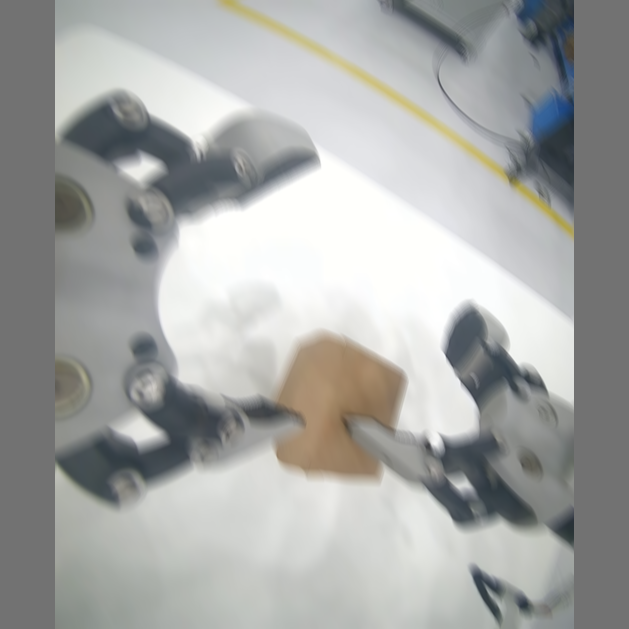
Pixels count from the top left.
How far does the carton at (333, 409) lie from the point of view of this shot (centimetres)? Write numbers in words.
Sixteen centimetres.

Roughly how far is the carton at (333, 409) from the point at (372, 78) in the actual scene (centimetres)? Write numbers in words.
Two hundred five centimetres.

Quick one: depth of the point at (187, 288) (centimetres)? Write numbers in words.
Twenty-five centimetres.

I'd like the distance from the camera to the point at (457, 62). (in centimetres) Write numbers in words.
One hundred eighty-six centimetres.

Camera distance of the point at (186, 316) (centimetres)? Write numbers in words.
Twenty-four centimetres.

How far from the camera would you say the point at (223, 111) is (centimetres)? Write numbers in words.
Thirty-one centimetres.

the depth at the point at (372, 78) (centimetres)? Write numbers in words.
One hundred forty-seven centimetres.

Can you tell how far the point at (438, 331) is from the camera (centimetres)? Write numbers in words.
Thirty-one centimetres.

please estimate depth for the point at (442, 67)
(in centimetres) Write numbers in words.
One hundred seventy-six centimetres.

